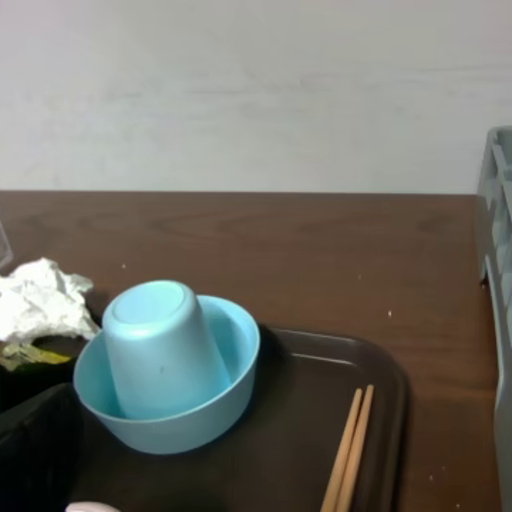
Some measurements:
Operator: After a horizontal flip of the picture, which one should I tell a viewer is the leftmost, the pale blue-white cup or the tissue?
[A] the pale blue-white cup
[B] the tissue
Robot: A
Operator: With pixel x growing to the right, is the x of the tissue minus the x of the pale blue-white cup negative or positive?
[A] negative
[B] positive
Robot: A
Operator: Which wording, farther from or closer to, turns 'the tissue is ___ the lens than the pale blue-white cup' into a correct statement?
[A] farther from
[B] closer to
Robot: A
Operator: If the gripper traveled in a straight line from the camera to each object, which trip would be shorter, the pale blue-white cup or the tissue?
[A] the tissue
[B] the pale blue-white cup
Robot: B
